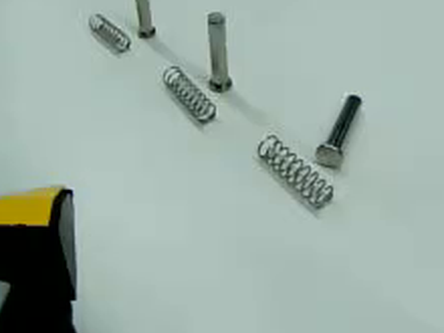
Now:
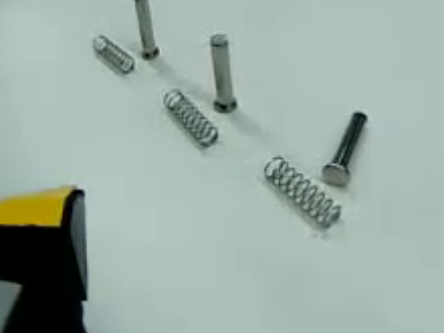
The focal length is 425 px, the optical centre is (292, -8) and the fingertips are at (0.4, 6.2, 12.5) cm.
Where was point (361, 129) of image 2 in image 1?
[355, 111]
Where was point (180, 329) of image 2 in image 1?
[171, 315]
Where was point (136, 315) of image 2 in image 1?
[127, 301]
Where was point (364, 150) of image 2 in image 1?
[358, 132]
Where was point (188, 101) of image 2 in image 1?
[187, 78]
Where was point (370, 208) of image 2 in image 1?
[364, 190]
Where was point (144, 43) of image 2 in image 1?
[141, 22]
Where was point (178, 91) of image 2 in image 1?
[177, 68]
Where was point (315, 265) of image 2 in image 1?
[309, 249]
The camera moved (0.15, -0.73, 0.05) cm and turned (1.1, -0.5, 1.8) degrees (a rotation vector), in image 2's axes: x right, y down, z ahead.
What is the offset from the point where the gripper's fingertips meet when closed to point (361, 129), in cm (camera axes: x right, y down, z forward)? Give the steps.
Same point in image 1: (355, 111)
Lens distortion: too large to triangulate
Estimated depth ~ 26.6 cm
Right of the camera ~ 4.5 cm
Down from the camera ~ 9.0 cm
Offset = (right, down, depth) - fingertips = (4.5, 9.0, 26.6) - (0.4, 6.2, 12.5) = (4.1, 2.8, 14.1) cm
Would the fingertips close on that exact spot? no
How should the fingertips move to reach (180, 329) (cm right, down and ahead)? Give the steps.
Same point in image 1: (171, 315)
Lens distortion: too large to triangulate
Estimated depth ~ 14.5 cm
Right of the camera ~ -5.1 cm
Down from the camera ~ 15.6 cm
Offset = (right, down, depth) - fingertips = (-5.1, 15.6, 14.5) - (0.4, 6.2, 12.5) = (-5.5, 9.4, 2.0) cm
Would the fingertips close on that exact spot? no
